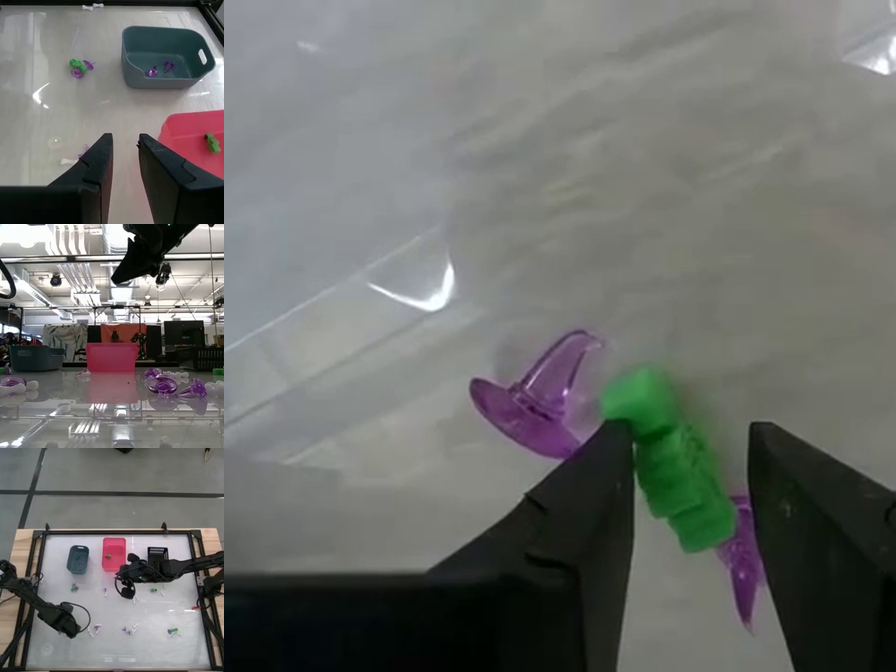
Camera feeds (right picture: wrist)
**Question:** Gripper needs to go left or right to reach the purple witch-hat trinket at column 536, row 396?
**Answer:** Easy: left.

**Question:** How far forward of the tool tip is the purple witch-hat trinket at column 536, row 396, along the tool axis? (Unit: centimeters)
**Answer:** Something like 1.0 centimeters.

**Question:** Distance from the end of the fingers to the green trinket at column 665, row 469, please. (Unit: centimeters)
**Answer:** 0.7 centimeters, roughly.

